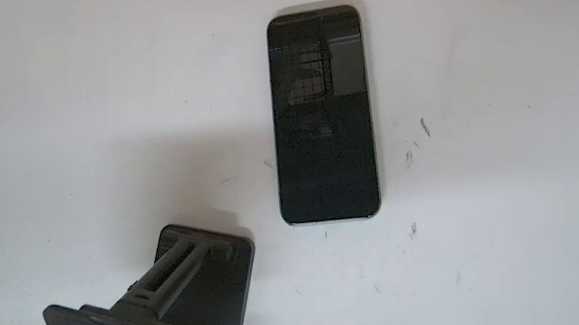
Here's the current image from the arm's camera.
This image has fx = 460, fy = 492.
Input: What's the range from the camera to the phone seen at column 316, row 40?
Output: 34.3cm
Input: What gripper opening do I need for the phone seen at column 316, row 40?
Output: 7.0cm
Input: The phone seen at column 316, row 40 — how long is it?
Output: 14.5cm
